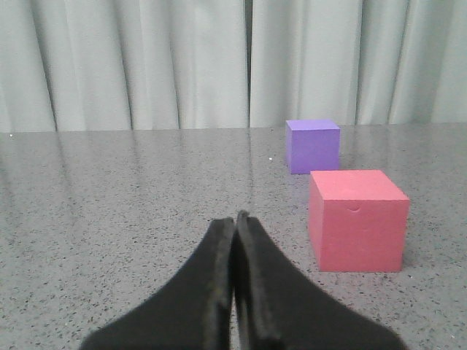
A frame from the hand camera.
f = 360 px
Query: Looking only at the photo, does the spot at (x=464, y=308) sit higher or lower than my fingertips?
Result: Lower.
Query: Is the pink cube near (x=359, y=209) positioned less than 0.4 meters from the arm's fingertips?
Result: Yes.
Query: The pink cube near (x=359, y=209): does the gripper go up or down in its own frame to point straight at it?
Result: down
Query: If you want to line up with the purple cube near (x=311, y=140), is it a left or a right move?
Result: right
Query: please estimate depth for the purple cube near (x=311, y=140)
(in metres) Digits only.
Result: 0.452
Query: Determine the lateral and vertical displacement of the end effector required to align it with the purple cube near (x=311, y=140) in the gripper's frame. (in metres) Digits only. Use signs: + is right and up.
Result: 0.103, -0.063
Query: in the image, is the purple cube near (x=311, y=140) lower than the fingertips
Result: No.
